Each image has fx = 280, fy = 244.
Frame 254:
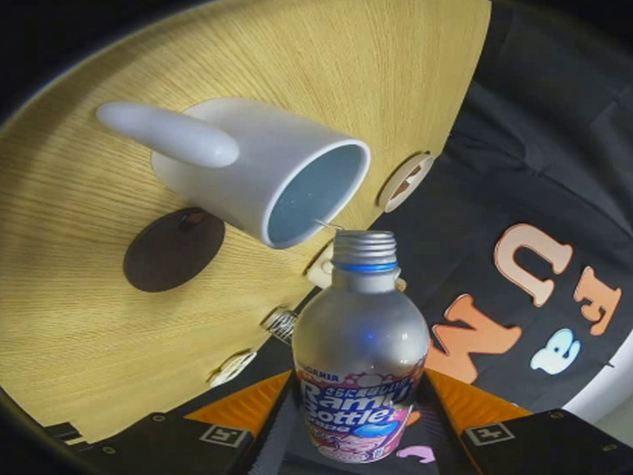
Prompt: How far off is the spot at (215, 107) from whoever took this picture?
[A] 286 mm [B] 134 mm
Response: [B]

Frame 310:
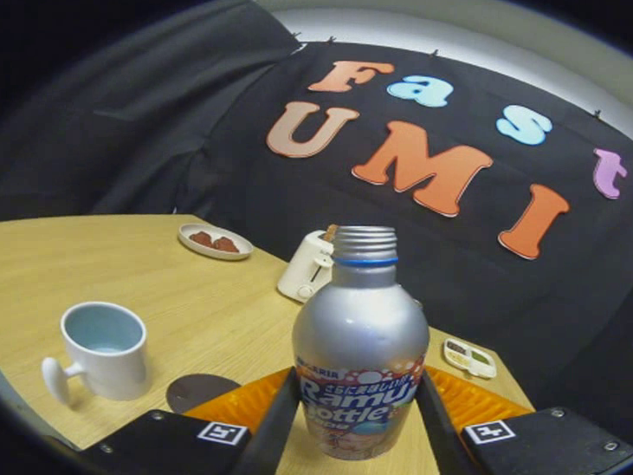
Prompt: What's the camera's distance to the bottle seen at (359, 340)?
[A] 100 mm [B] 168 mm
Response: [A]

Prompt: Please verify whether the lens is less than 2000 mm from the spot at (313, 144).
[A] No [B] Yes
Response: [B]

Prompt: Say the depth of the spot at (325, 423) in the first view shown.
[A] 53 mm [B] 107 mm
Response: [B]

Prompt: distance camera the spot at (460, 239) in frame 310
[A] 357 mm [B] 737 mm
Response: [B]

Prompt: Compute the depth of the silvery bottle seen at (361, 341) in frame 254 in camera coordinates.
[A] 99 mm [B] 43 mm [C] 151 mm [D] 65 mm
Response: [A]

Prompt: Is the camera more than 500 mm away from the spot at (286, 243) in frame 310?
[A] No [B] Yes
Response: [B]

